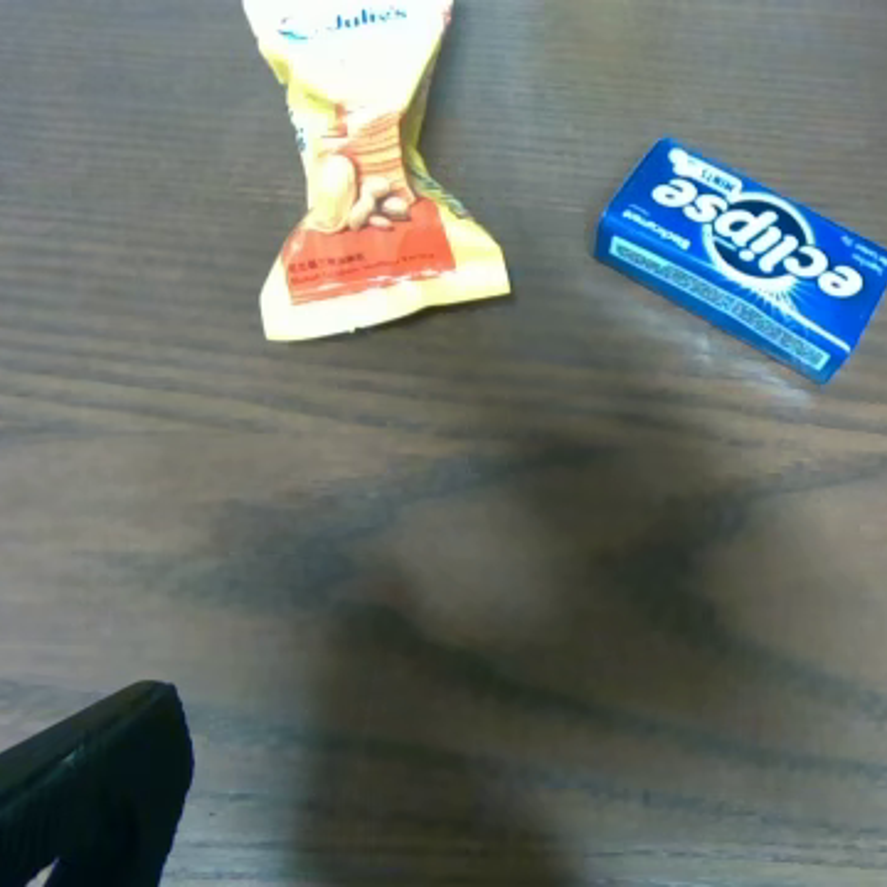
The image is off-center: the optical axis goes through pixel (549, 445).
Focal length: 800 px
Identify the yellow-orange snack packet and give its position relative to the camera as x, y, z in cm, using the axes x right, y down, z forward. -> -4.3, -5.1, 21.0
